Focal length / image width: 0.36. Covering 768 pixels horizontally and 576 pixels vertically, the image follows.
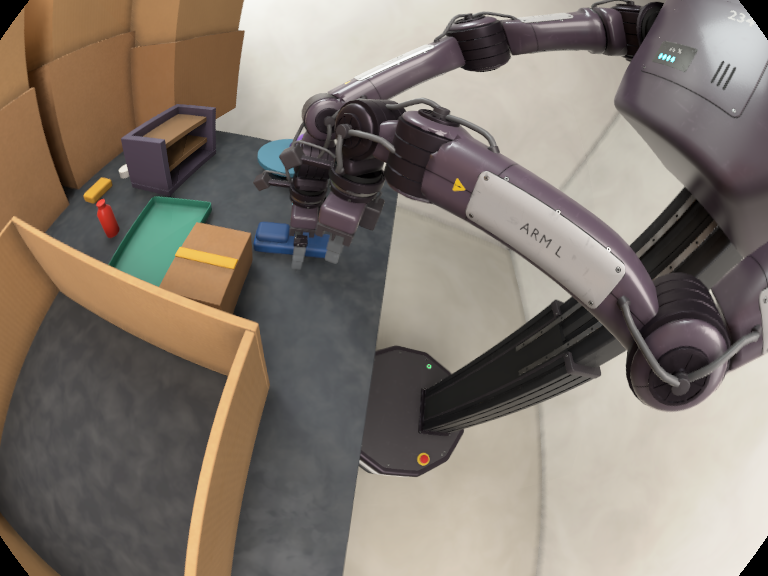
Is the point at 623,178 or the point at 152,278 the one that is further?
the point at 623,178

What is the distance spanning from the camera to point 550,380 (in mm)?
447

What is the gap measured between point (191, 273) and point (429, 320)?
4.330 ft

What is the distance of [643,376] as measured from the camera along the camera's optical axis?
5.06 inches

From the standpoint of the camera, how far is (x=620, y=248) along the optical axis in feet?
0.46

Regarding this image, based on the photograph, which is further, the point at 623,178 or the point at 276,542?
the point at 623,178

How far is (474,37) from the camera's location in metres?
0.27

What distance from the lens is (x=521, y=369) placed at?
1.761 feet

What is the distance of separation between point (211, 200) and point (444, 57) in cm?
60.1

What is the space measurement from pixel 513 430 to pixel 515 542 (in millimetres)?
669

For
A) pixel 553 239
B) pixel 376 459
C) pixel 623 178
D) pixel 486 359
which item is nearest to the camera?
pixel 553 239

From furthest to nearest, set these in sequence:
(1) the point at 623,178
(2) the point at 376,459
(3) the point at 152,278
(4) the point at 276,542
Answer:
(1) the point at 623,178, (2) the point at 376,459, (3) the point at 152,278, (4) the point at 276,542

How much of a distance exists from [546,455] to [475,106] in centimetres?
214.1

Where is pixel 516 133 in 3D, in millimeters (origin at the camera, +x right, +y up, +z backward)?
(873, 1018, -1472)

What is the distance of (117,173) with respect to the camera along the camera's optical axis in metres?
0.51

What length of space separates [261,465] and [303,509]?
0.299 ft

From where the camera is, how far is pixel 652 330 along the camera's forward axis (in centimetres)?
12.3

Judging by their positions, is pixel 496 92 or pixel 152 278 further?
pixel 496 92

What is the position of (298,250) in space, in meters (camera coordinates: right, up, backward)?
(-0.159, 0.070, -0.492)

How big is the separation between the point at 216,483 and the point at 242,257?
0.37 metres

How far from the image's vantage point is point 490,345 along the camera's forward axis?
1.58 m

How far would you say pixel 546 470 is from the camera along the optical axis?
3.739ft

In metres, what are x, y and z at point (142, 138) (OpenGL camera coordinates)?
(-0.574, 0.356, -0.404)
